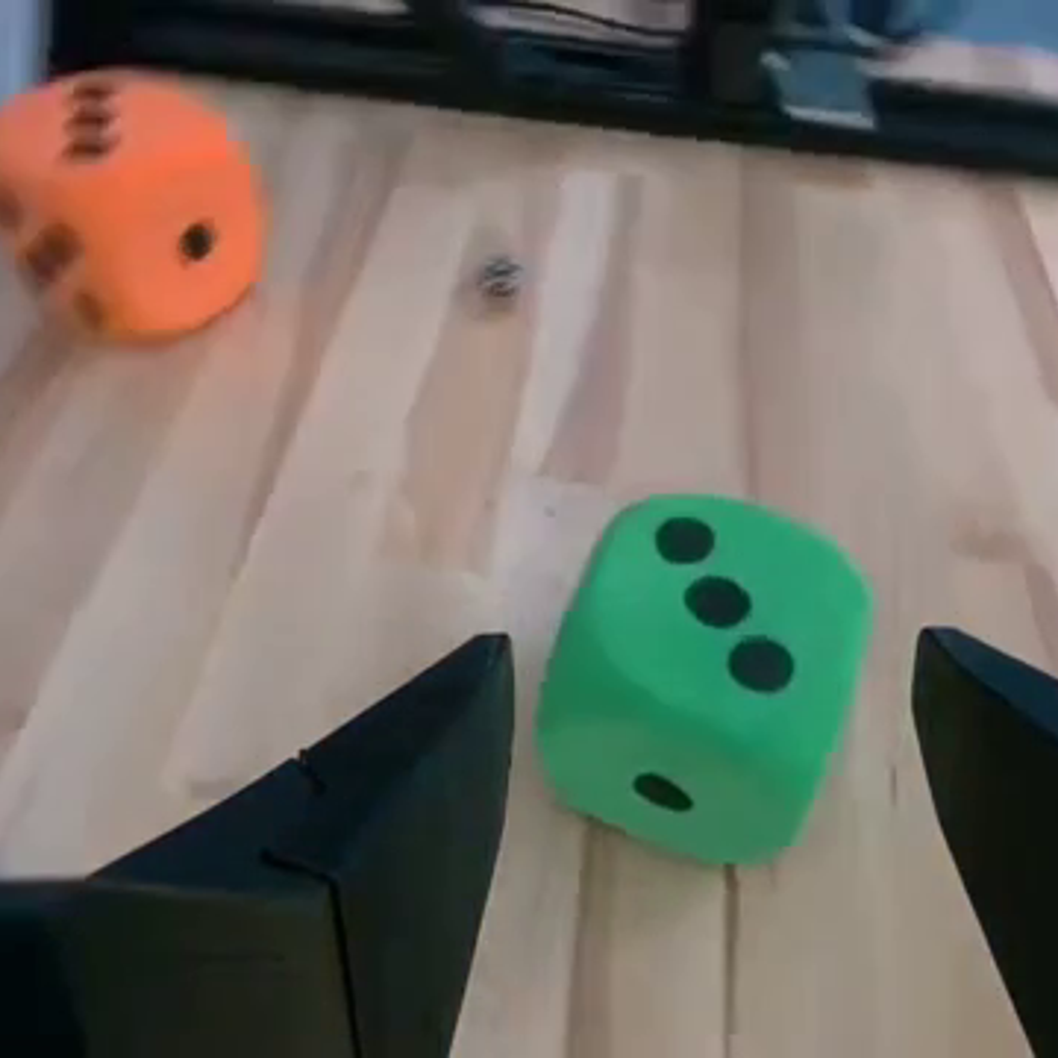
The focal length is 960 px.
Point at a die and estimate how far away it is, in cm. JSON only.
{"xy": [703, 662], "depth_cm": 24.3}
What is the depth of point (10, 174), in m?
0.355
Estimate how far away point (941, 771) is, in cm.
9.9
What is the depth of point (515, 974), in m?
0.266
